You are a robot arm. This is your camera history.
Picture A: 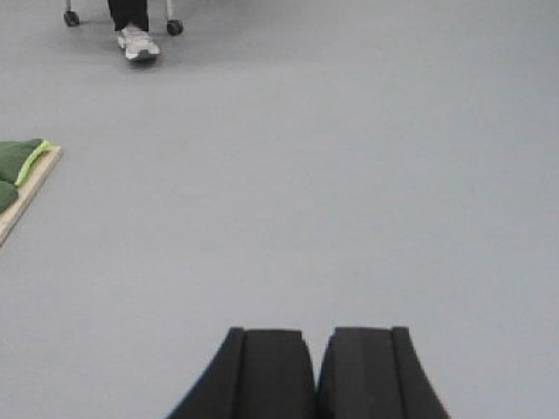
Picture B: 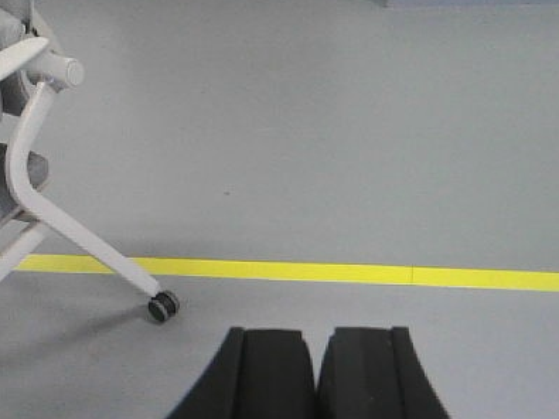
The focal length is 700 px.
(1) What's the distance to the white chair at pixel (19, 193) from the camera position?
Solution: 3.2 ft, roughly.
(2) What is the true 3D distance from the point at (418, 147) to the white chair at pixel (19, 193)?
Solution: About 3.5 ft apart.
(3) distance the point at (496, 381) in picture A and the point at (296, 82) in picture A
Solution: Looks like 4.2 ft.
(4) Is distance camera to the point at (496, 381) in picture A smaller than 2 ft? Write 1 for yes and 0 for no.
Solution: 0
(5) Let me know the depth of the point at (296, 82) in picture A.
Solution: Roughly 7.3 ft.
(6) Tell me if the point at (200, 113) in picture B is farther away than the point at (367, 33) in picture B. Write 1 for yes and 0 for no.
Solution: 0
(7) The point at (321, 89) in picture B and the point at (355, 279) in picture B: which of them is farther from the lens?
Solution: The point at (321, 89) in picture B, I'd say.
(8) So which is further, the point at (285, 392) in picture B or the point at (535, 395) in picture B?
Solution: The point at (535, 395) in picture B is further away.
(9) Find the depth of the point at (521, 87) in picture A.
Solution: It's 6.7 ft away.
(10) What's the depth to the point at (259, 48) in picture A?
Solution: Depth: 8.0 ft.
